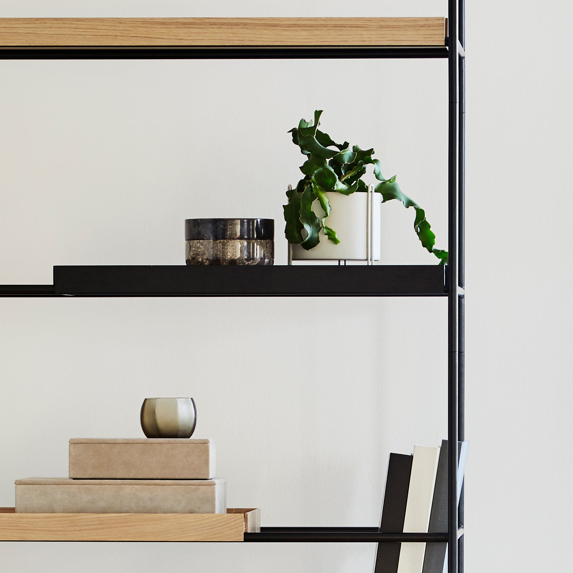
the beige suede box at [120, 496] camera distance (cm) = 180
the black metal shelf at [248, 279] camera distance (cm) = 179
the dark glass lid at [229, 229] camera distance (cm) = 182
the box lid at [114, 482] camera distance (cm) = 180
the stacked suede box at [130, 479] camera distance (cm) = 181
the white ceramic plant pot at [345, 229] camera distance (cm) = 182
